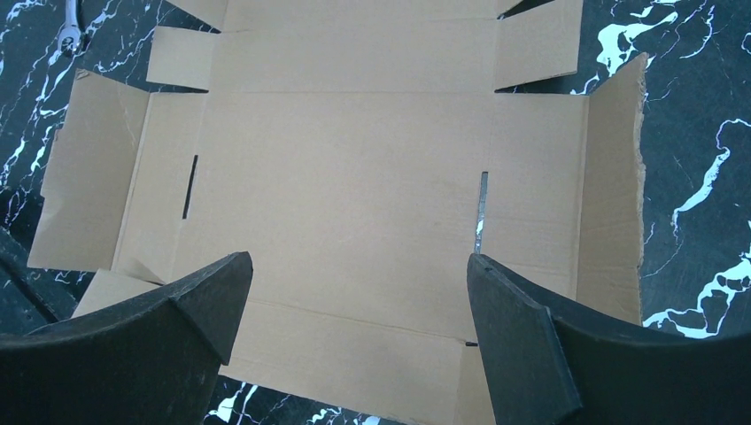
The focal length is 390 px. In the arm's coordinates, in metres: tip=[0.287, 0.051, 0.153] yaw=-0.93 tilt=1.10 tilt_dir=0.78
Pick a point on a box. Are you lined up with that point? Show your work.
Box: pixel (311, 167)
Spot straight below the gripper: (416, 278)
Offset right in the picture ≈ -0.083 m
Offset up in the picture ≈ 0.092 m
Picture right, in the arm's axes = (cos(yaw), sin(yaw)) = (cos(-0.93), sin(-0.93)) = (0.598, -0.802)
Picture up, in the arm's axes = (-sin(yaw), cos(yaw)) = (0.802, 0.598)
Move = offset right × picture right + offset up × picture up = -0.083 × (0.598, -0.802) + 0.092 × (0.802, 0.598) = (0.024, 0.122) m
Target = tip + move = (0.287, 0.051) + (0.024, 0.122) = (0.311, 0.173) m
Length of the move = √(0.024² + 0.122²) = 0.124 m
Lined up (within 0.02 m)? 0.124 ≥ 0.02, so no
